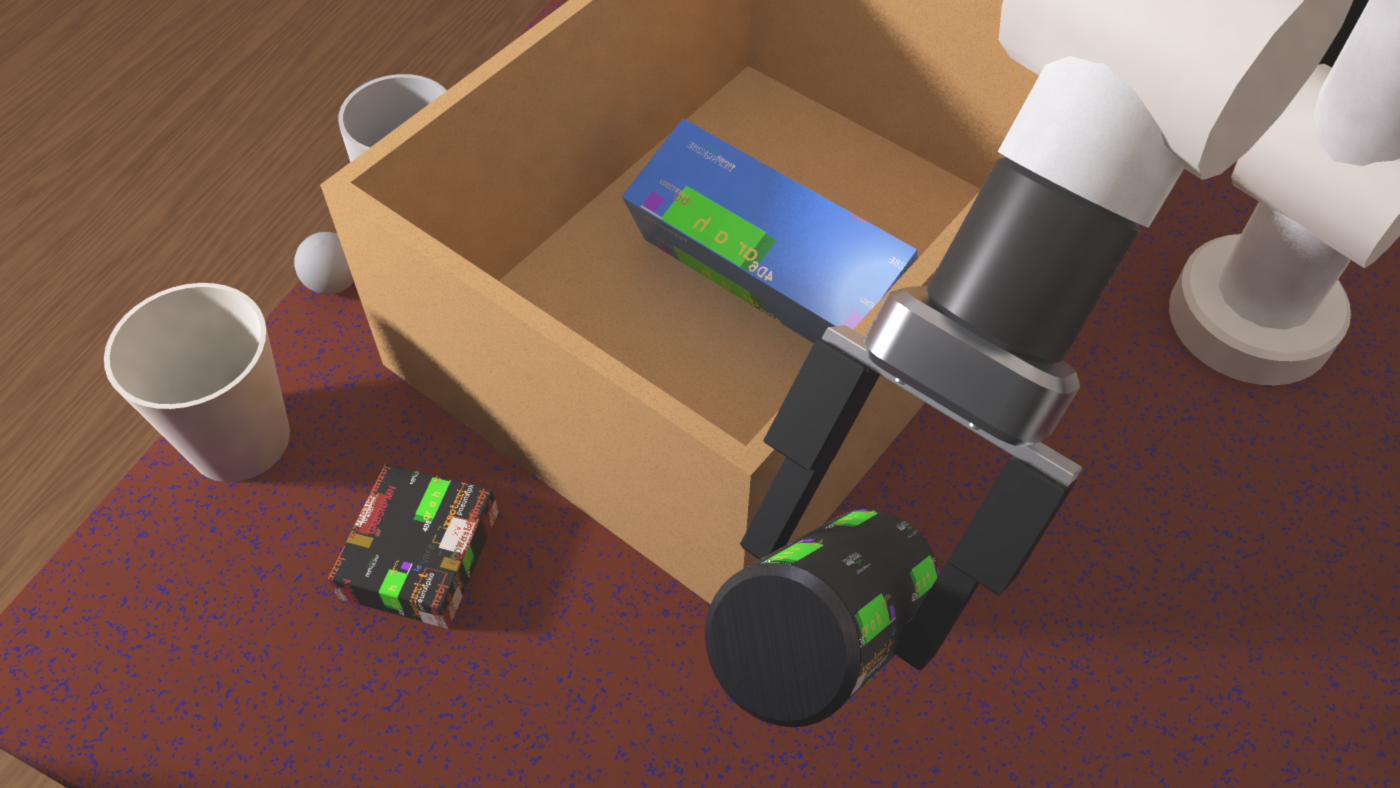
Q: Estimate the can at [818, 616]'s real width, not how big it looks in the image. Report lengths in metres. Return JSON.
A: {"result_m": 0.064}
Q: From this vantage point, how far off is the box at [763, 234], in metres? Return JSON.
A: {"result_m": 0.792}
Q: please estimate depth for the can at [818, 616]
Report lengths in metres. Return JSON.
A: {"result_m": 0.469}
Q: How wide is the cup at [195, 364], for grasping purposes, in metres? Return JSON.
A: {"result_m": 0.120}
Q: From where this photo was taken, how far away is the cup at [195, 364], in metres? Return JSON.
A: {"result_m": 0.765}
